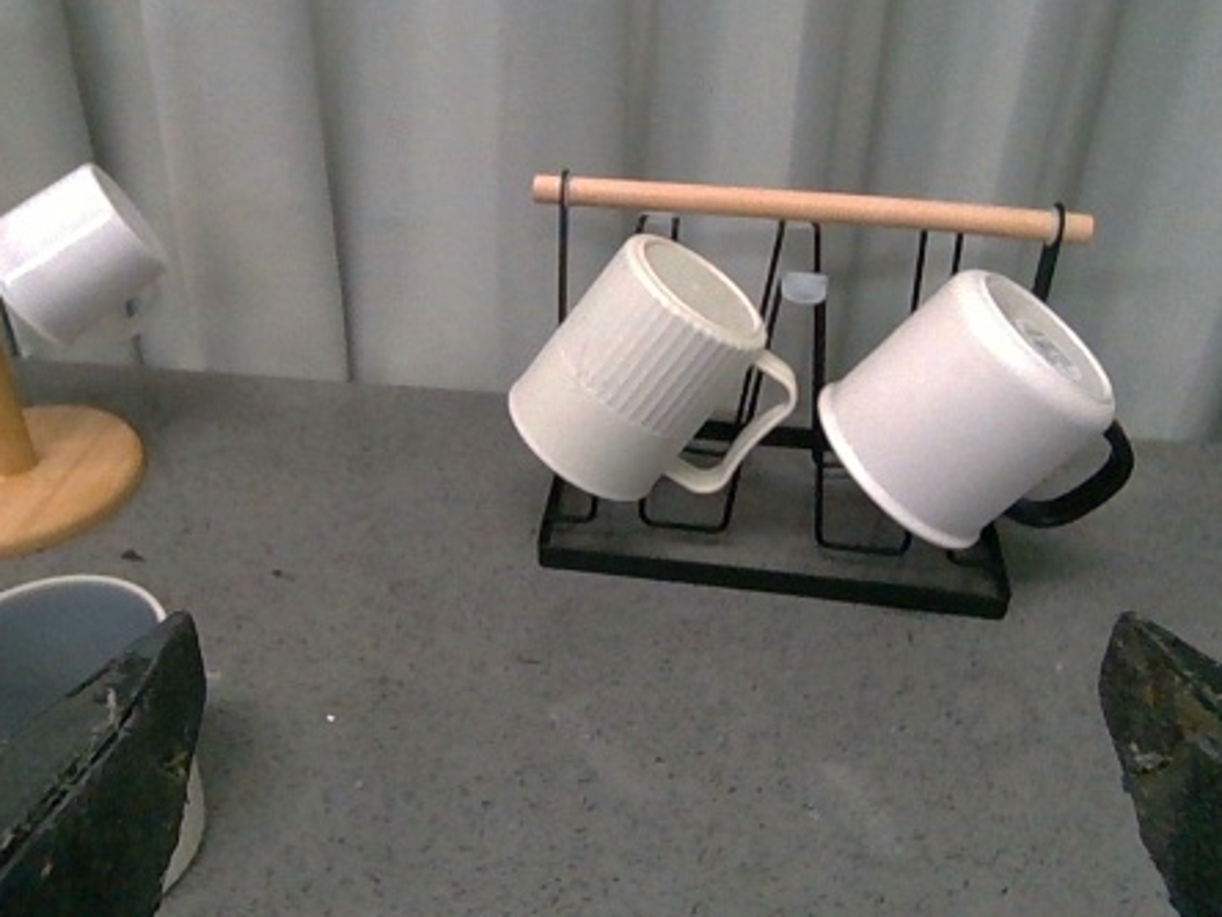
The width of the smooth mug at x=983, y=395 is 108 millimetres.
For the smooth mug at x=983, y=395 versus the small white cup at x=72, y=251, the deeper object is the small white cup.
